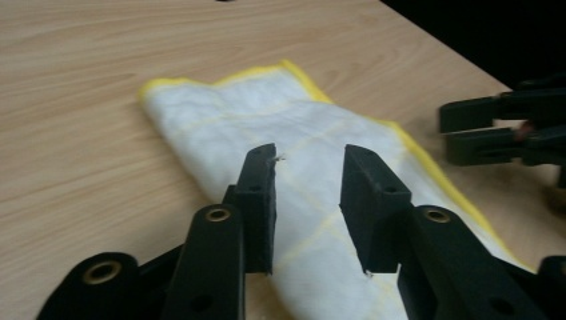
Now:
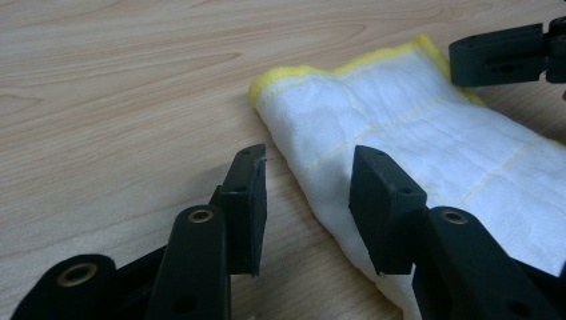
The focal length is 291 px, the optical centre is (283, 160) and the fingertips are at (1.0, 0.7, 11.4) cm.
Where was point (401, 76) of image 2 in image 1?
[264, 85]
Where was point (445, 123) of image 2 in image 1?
[292, 114]
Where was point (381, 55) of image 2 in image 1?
[252, 71]
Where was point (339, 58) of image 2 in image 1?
[216, 72]
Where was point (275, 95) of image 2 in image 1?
[152, 99]
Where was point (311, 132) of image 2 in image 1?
[178, 122]
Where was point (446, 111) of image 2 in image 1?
[294, 107]
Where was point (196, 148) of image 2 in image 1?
[95, 142]
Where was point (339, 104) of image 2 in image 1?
[201, 103]
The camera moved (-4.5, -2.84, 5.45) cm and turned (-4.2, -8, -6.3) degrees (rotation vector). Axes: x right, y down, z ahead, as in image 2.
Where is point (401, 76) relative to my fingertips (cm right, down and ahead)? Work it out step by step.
Match in image 1: (264, 85)
Lens distortion: small
Corrected for the turn = (264, 85) rotated by (4.2, 8, 6.3) degrees = (314, 62)
Parallax in x = 314 - 401 = -87 px
Pixels from centre = 314 - 283 = 31 px
Depth = (focal length * move right - pixels from centre * move ahead) / parallax = (291 * (-4.5) - 31 * 5.45) / (-87) = (-1309.5 - 168.95) / (-87) = -1478.45 / (-87) = 17.0 cm
Right of the camera = (x - centre x) * depth / focal length = (401 - 283) * 17.0 / 291 = 6.9 cm
Down from the camera = (y - centre y) * depth / focal length = (76 - 160) * 17.0 / 291 = -4.9 cm
From the fingertips = (right, down, depth) - fingertips = (6.9, -4.9, 17.0) - (1.0, 0.7, 11.4) = (5.9, -5.6, 5.6) cm
If I closed now, would that point be between the fingertips? no
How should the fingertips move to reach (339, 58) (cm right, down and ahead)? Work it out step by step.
Match in image 1: (216, 72)
Lens distortion: small
Corrected for the turn = (216, 72) rotated by (4.2, 8, 6.3) degrees = (268, 45)
Parallax in x = 268 - 339 = -71 px
Pixels from centre = 268 - 283 = -15 px
Depth = (focal length * move right - pixels from centre * move ahead) / parallax = (291 * (-4.5) - (-15) * 5.45) / (-71) = (-1309.5 - (-81.75)) / (-71) = -1227.75 / (-71) = 17.3 cm
Right of the camera = (x - centre x) * depth / focal length = (339 - 283) * 17.3 / 291 = 3.3 cm
Down from the camera = (y - centre y) * depth / focal length = (58 - 160) * 17.3 / 291 = -6.1 cm
From the fingertips = (right, down, depth) - fingertips = (3.3, -6.1, 17.3) - (1.0, 0.7, 11.4) = (2.3, -6.8, 5.9) cm
If I closed now, would that point be between the fingertips? no
